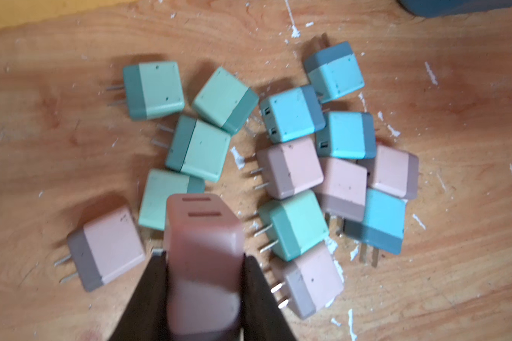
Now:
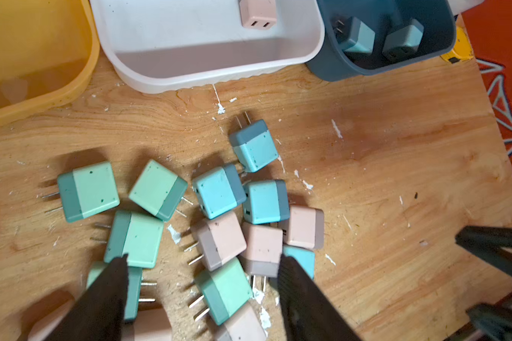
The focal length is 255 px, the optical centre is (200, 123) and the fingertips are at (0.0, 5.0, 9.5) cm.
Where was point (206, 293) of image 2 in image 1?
[275, 221]
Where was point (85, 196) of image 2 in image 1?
[150, 91]
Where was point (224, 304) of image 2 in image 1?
[295, 237]
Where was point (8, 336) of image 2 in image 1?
[62, 229]
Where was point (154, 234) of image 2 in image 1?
[220, 145]
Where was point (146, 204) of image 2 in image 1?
[212, 112]
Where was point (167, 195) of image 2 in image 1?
[237, 105]
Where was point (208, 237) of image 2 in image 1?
[280, 160]
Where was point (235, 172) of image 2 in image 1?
[314, 93]
